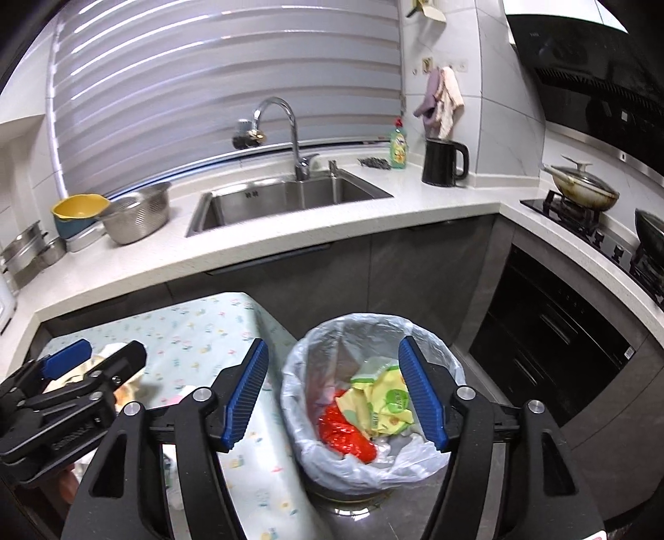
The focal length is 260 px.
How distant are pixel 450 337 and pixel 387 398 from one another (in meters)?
0.81

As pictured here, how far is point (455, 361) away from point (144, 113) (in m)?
1.25

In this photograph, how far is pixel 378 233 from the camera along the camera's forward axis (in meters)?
0.62

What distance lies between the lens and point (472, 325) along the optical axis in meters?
1.01

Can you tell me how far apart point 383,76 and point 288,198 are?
29.37 inches

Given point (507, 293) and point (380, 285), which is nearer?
point (380, 285)

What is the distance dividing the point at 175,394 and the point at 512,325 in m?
1.03

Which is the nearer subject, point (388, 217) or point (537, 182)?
point (388, 217)

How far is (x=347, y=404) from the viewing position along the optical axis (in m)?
0.41

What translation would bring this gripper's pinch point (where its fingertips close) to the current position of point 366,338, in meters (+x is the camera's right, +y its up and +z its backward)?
(0.053, -0.060, -0.285)

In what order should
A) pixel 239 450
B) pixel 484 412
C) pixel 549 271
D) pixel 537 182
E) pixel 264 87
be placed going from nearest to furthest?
pixel 484 412
pixel 239 450
pixel 549 271
pixel 264 87
pixel 537 182

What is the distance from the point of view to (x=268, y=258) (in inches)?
21.47

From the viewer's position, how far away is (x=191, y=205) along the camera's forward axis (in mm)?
764

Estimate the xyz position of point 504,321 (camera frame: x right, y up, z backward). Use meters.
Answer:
(0.664, -0.164, -0.836)

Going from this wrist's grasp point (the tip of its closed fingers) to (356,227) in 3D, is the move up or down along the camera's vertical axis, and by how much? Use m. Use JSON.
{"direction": "up", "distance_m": 0.156}

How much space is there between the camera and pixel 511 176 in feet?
2.77

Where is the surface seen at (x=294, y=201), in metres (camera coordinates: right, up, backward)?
(-0.154, 0.305, -0.964)

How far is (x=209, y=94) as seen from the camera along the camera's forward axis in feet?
2.38

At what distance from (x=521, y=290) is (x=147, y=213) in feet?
3.95

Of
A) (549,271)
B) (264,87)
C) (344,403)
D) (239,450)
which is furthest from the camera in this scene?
(264,87)

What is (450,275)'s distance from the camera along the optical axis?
828mm

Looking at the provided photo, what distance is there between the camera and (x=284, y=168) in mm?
976

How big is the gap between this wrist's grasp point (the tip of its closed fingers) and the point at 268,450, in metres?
0.21

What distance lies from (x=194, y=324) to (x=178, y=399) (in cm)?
15.4

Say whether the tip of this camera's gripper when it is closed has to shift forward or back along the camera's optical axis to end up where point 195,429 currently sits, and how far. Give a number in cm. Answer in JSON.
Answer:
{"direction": "back", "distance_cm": 7.3}

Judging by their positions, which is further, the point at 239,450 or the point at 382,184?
the point at 382,184

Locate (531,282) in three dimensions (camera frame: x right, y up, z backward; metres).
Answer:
(0.662, -0.010, -0.675)
